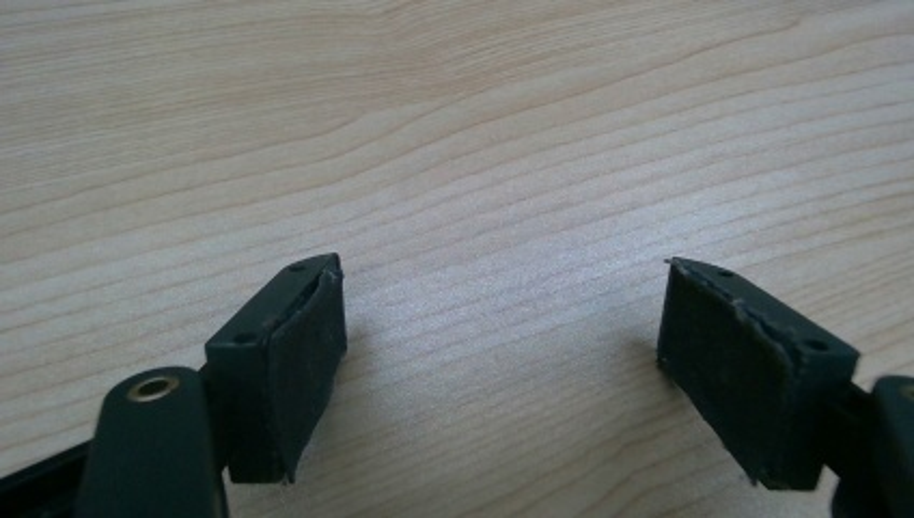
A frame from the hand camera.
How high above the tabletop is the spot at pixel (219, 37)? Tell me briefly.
It's 0.0 inches up.

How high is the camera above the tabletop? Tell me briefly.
The camera is at 4.2 inches.

